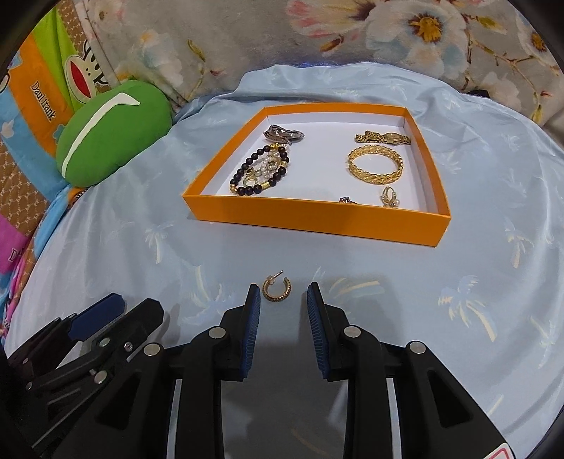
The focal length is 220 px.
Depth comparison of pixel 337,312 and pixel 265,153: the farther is pixel 265,153.
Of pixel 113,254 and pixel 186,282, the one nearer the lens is pixel 186,282.
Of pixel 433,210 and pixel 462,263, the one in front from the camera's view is pixel 462,263.
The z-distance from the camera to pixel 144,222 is 21.1 centimeters.
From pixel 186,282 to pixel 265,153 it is 16.3 centimeters.
